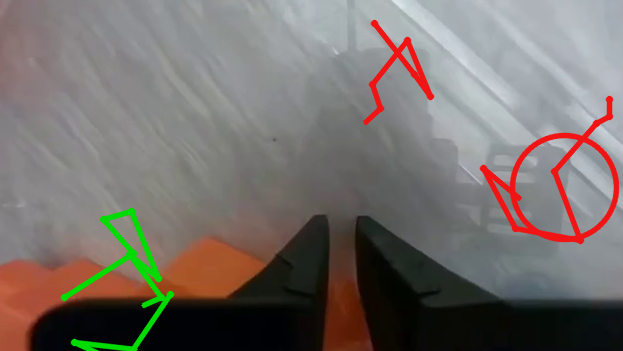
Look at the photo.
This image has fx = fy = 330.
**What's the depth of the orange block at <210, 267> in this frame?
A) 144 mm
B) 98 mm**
B) 98 mm

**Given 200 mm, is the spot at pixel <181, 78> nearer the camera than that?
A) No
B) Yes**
B) Yes

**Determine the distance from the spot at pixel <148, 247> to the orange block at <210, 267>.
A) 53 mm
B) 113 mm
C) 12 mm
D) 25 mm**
A) 53 mm

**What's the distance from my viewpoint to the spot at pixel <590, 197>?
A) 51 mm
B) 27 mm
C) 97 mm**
C) 97 mm

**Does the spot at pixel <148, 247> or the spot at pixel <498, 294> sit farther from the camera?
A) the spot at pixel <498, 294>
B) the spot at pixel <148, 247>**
B) the spot at pixel <148, 247>

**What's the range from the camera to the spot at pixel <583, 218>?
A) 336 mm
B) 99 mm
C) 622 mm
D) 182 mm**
B) 99 mm

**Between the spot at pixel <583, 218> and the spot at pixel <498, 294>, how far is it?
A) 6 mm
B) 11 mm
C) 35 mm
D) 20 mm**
C) 35 mm

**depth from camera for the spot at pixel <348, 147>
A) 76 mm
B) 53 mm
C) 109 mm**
C) 109 mm

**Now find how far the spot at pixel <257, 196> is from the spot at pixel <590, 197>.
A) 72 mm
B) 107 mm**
B) 107 mm

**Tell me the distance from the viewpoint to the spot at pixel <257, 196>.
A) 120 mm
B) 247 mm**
A) 120 mm

